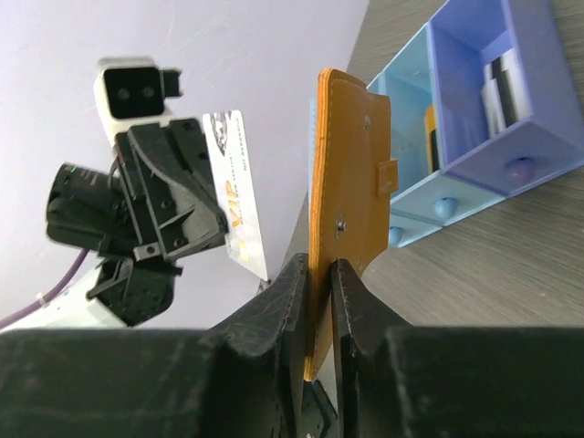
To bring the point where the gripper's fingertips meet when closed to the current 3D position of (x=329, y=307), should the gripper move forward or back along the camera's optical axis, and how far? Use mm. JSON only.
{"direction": "back", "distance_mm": 20}

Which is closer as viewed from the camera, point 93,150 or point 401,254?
point 401,254

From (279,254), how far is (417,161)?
48.9cm

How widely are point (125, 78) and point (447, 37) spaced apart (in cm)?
28.0

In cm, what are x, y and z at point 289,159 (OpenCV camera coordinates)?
(-0.3, -11.8, 78.4)

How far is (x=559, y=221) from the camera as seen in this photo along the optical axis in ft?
0.88

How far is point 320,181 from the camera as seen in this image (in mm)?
124

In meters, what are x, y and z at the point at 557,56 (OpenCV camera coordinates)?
(0.204, -0.125, 0.282)

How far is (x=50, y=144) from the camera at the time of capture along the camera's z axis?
67.2 cm

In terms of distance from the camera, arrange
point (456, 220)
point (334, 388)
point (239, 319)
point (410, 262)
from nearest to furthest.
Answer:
point (239, 319) → point (456, 220) → point (410, 262) → point (334, 388)

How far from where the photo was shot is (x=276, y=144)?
0.77 meters

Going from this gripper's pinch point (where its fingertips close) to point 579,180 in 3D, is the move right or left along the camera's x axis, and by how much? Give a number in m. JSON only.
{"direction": "right", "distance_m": 0.193}

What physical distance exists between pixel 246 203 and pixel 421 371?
17.2cm

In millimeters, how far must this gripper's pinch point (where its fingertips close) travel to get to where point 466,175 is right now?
190

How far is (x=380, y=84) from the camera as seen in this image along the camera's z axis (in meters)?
0.41

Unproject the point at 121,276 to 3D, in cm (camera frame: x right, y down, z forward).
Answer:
(-16.0, 5.4, 38.9)

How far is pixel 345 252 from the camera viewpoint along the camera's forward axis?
14.6 cm

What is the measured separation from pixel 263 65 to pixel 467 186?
527 mm

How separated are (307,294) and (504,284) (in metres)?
0.24

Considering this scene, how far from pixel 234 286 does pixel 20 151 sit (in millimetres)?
438

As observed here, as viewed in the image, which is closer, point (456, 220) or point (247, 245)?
point (247, 245)

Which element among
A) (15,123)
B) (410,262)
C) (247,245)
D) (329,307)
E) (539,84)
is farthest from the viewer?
(15,123)

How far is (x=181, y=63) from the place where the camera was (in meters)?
0.69

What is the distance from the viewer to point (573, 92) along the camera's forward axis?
0.27m

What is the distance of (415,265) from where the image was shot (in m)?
0.40

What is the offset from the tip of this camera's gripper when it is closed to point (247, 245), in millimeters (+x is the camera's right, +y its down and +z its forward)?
(-34, -3, 63)
